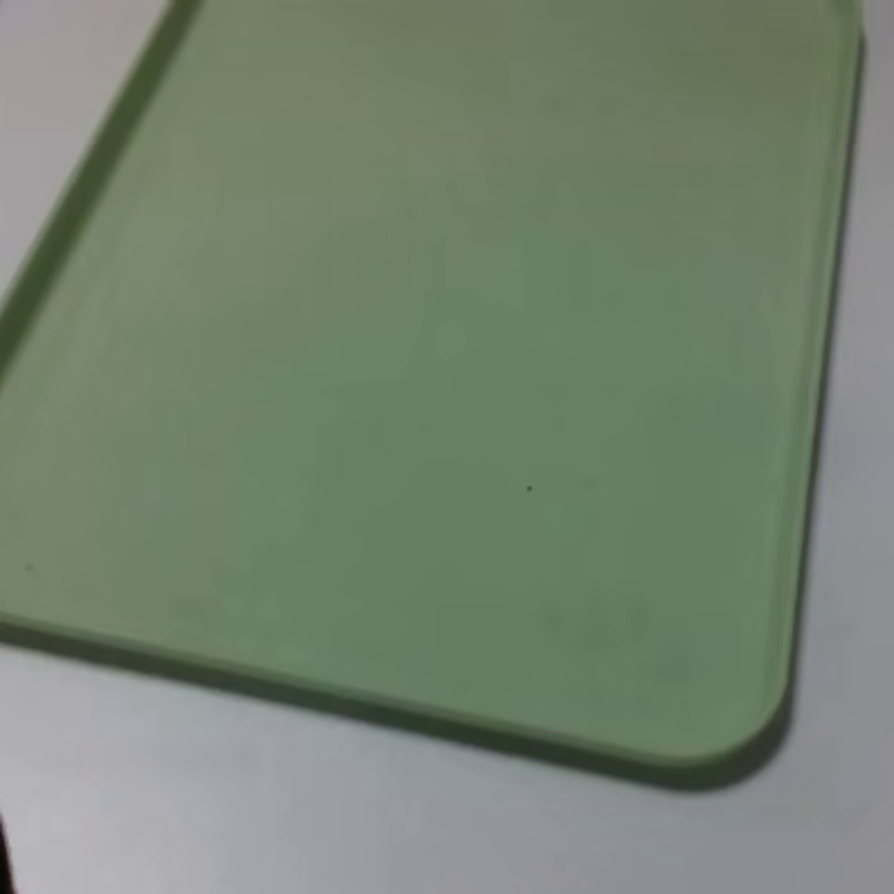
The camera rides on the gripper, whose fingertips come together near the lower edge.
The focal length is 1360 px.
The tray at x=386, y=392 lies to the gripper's left.
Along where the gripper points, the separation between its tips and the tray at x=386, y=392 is 32.3 centimetres.
